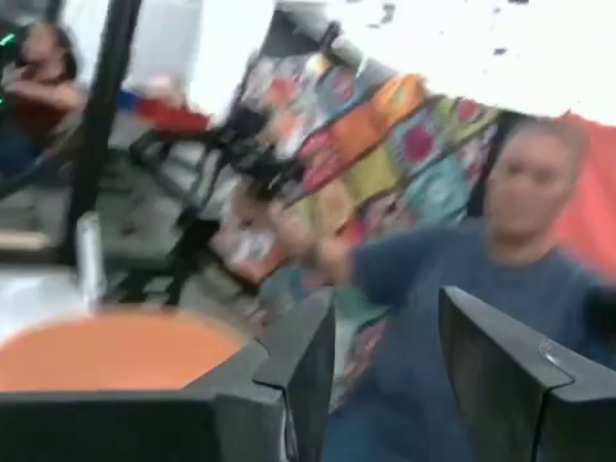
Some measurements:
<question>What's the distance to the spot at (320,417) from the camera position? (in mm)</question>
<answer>Approx. 84 mm</answer>
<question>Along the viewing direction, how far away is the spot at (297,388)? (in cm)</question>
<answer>Approx. 6.4 cm</answer>
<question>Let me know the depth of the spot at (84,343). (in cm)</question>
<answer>Approx. 33.4 cm</answer>
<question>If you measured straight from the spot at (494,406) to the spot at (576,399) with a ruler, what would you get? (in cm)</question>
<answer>Approx. 2.3 cm</answer>
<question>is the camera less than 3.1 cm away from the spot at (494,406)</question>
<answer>No</answer>
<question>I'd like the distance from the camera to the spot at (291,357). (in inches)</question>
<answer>Approx. 2.7 in</answer>
